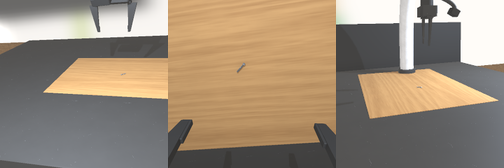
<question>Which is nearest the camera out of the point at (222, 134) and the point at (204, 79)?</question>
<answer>the point at (204, 79)</answer>
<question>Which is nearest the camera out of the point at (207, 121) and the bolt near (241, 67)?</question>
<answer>the bolt near (241, 67)</answer>
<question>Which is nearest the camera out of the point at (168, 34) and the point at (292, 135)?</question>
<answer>the point at (168, 34)</answer>
